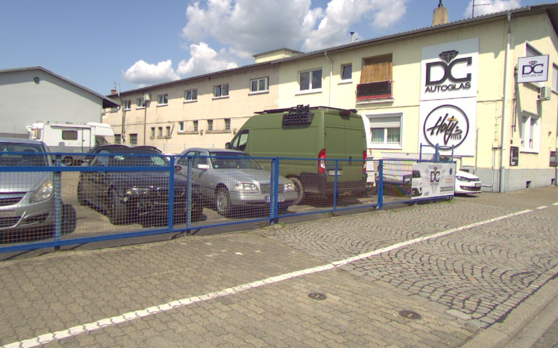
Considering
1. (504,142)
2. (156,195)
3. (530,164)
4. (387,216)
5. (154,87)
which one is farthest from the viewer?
(154,87)

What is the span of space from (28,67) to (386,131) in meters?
26.1

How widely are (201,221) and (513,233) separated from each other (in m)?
6.01

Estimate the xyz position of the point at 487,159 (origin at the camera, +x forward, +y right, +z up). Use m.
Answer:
(18.53, 8.87, 0.64)

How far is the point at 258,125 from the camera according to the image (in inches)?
472

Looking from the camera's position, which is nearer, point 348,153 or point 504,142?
point 348,153

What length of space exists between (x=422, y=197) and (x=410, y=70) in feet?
33.8

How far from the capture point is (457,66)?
19.1 m

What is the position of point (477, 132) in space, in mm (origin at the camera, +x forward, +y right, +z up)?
(18720, 8588, 1774)

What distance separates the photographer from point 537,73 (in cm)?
1739

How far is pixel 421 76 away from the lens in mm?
20325

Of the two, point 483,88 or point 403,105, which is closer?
point 483,88

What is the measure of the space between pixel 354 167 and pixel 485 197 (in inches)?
304

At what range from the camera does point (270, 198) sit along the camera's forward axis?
8156mm

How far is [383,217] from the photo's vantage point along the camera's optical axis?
927 cm

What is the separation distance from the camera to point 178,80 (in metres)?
33.7

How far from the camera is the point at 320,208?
32.9 feet

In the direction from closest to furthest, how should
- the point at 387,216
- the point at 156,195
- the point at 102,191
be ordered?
1. the point at 102,191
2. the point at 156,195
3. the point at 387,216

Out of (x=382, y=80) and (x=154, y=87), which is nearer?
(x=382, y=80)

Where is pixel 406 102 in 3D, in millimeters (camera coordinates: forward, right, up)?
(20818, 6295, 3461)

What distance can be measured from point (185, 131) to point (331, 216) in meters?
27.1

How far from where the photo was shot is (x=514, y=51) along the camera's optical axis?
17.7 metres

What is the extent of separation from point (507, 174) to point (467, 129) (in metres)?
2.45
